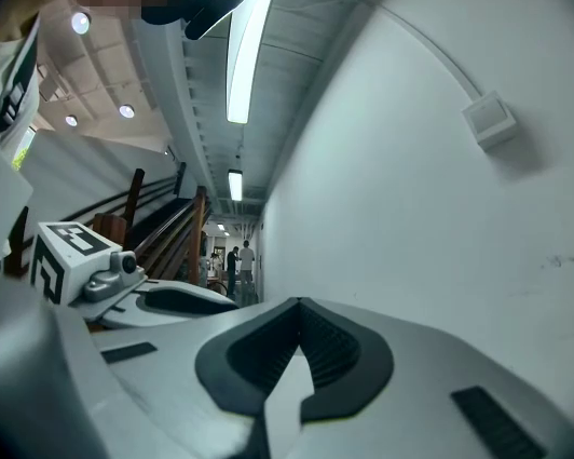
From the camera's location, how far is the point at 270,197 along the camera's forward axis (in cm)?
269.9

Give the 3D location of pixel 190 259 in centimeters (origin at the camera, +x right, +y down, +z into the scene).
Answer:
(-151.8, 49.2, 238.7)

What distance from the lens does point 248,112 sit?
1.100m

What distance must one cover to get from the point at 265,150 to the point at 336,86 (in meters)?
1.508

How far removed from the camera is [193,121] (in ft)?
4.715

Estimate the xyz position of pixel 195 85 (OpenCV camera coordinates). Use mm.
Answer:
(-870, -1287, 1073)

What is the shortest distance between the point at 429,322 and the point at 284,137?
2086 mm

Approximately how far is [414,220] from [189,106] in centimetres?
196.8

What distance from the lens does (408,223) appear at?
36.2 cm

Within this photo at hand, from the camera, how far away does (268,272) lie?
2.447 metres

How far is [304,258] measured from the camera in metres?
1.074

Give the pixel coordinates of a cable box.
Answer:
(487,118)

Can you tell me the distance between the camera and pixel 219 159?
2249 mm

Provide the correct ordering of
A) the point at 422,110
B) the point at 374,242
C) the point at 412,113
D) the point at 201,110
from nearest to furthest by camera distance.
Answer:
the point at 422,110 < the point at 412,113 < the point at 374,242 < the point at 201,110

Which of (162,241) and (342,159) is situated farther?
(162,241)

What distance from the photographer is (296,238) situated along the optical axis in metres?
1.276

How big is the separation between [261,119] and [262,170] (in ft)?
3.456

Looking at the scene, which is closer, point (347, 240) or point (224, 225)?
point (347, 240)
